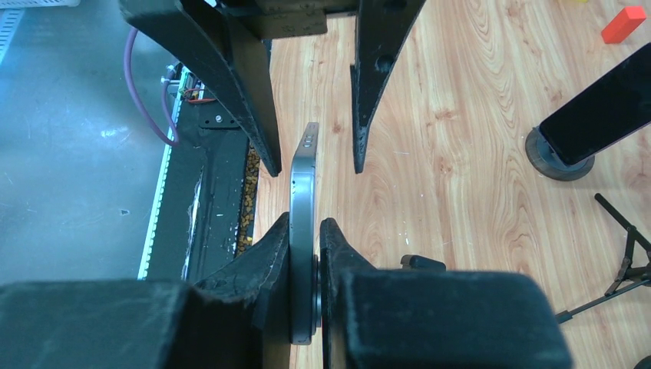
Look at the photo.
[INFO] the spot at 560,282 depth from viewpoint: 418 mm.
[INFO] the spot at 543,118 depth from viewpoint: 504 mm.
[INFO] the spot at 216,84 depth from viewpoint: 142 mm.
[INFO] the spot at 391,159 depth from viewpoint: 490 mm.
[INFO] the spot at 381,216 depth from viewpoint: 460 mm.
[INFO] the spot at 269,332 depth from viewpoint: 73 mm.
